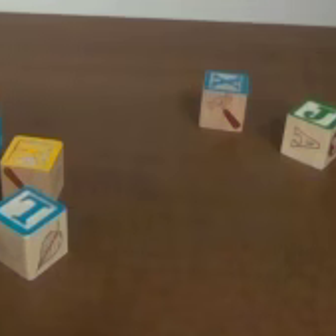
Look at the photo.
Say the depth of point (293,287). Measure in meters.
0.347m, roughly.

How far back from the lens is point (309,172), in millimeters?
I'd say 430mm.

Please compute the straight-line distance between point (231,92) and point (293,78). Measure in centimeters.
Roughly 10.4cm in a straight line.

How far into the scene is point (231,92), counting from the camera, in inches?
Estimated at 17.6in.

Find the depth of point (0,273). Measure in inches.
The camera is 13.2in from point (0,273).

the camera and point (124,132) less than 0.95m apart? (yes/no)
yes

